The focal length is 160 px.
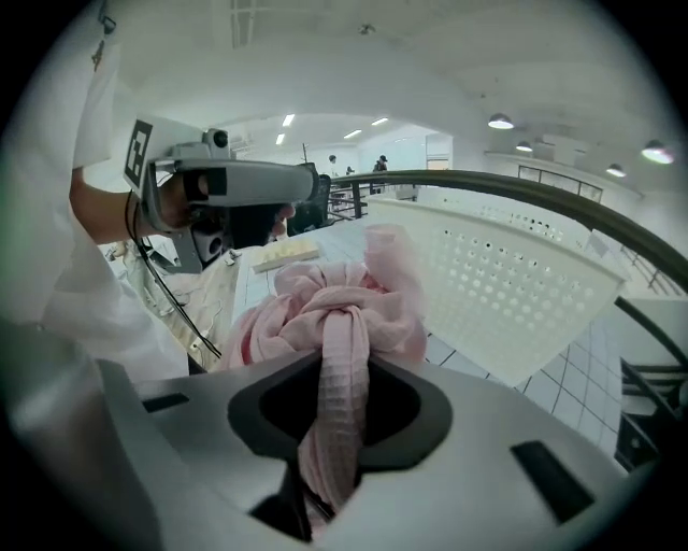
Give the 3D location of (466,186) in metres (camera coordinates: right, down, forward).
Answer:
(0.498, -0.346, 0.527)

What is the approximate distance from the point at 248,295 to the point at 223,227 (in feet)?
1.14

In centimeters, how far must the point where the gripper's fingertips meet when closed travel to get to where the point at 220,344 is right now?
152.9

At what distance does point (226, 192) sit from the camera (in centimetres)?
8.7

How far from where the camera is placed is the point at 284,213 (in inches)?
5.19

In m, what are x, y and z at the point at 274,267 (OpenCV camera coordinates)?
(-0.240, -0.012, 0.527)

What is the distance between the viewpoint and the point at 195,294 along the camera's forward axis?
172.0 cm

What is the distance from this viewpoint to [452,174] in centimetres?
56.0

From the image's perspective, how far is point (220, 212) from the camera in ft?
0.40

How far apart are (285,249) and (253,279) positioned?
164 mm

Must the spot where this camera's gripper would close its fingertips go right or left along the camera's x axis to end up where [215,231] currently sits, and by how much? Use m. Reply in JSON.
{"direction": "left", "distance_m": 0.106}

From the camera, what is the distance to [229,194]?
88mm

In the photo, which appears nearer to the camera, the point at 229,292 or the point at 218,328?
the point at 218,328

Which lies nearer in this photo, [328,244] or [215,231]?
[215,231]

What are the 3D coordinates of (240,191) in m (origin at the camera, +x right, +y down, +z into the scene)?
(-0.069, -0.053, 0.090)

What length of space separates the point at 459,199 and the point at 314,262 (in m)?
0.46

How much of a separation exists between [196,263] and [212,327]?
1.70 m

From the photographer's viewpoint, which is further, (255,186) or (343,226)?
(343,226)

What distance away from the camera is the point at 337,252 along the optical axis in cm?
58.3

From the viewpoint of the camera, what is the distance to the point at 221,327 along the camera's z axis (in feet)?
4.12

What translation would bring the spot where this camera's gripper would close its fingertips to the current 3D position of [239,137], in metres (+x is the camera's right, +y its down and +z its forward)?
(-3.899, -4.997, 4.190)

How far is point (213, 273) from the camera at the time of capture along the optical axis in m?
2.16

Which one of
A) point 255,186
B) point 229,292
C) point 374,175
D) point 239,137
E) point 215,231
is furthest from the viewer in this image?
point 239,137

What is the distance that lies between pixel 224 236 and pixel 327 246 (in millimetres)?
510

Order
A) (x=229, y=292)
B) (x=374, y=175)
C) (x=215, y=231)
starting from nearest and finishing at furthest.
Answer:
(x=215, y=231) → (x=374, y=175) → (x=229, y=292)

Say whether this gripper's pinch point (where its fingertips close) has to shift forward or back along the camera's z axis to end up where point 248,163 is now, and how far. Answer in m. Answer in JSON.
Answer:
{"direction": "back", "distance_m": 0.020}

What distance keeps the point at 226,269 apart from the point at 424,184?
9.170 ft
